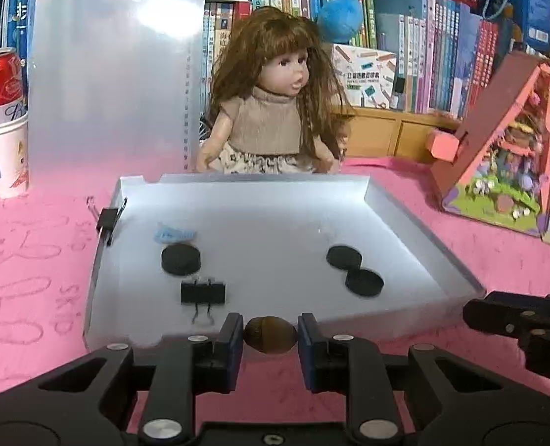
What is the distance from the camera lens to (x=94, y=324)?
0.200 m

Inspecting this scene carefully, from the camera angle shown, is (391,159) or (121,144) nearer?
(121,144)

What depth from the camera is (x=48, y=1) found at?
0.341m

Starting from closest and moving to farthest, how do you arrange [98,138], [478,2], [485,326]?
[485,326] → [98,138] → [478,2]

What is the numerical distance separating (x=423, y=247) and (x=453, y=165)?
7.30 inches

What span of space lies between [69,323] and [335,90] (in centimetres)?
42.7

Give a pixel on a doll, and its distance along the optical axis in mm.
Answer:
(275, 95), 438 mm

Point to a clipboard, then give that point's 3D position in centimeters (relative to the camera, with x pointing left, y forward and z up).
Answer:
(116,65), at (19.4, 39.6, 19.5)

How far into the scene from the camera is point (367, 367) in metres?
0.084

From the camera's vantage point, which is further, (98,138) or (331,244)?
(98,138)

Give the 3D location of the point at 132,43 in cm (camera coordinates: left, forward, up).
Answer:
(17.5, 39.4, 22.3)

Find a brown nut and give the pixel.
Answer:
(271, 335)

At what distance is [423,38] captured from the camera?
54.5cm

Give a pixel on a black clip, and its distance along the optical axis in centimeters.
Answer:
(203, 293), 26.6 centimeters

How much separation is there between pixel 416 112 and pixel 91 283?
0.595m

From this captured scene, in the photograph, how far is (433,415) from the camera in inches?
2.61

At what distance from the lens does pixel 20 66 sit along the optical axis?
332 mm

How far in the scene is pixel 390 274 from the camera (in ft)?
1.105

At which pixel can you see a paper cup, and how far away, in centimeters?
(5, 154), 35.5 centimeters

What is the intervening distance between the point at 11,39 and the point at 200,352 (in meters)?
0.497

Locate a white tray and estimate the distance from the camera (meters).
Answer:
(418,238), 0.365 meters

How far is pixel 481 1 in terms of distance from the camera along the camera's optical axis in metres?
0.586

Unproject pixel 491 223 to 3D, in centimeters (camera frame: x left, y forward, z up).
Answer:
(-31.2, 46.7, 0.0)
